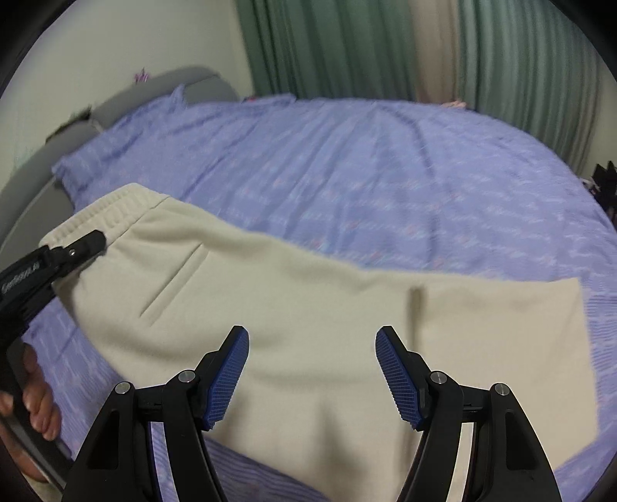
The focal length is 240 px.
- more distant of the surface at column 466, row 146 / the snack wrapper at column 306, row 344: Not in frame.
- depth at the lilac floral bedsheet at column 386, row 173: 41 cm.
